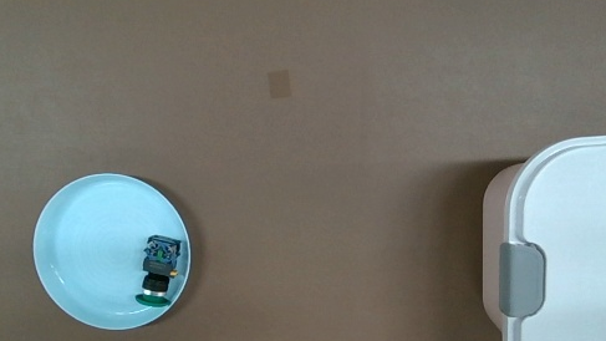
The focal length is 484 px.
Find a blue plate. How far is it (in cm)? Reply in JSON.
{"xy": [89, 255], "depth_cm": 57.3}
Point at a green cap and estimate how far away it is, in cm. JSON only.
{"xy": [155, 269], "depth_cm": 54.8}
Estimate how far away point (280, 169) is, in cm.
55.9
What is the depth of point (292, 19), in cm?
53.5
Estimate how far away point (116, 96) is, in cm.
55.2
